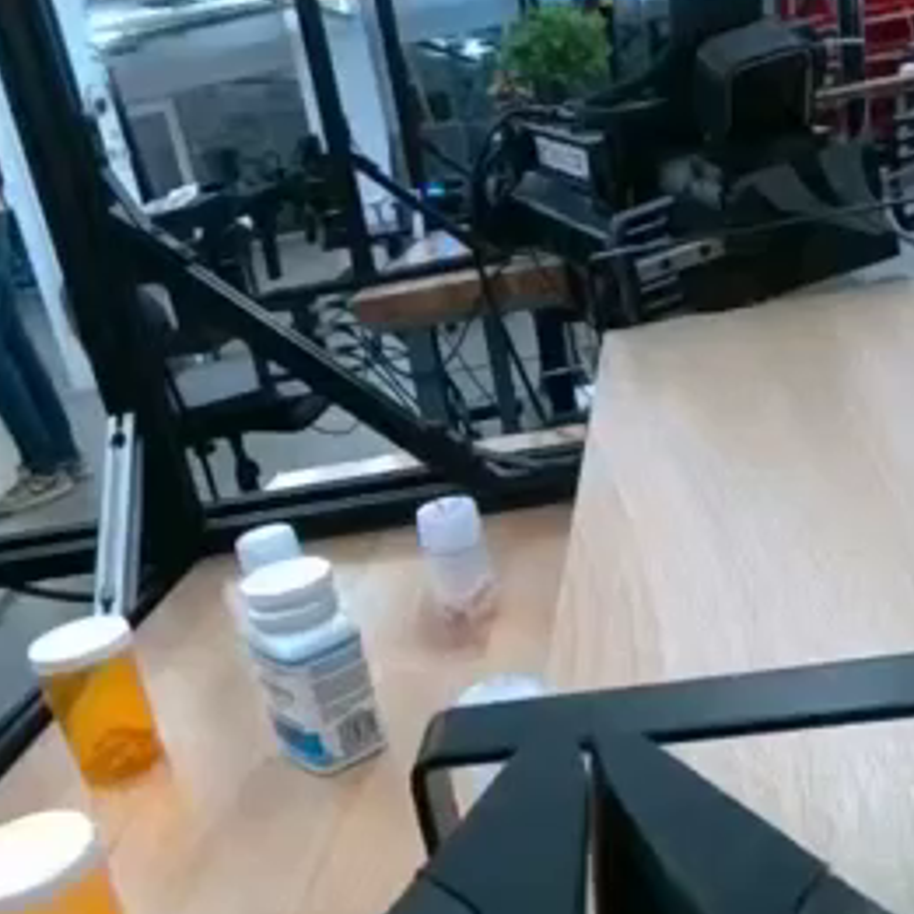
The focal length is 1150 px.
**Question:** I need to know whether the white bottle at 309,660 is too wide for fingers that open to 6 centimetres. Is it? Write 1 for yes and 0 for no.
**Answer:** 0

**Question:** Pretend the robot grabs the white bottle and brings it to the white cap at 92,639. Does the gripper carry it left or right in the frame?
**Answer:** left

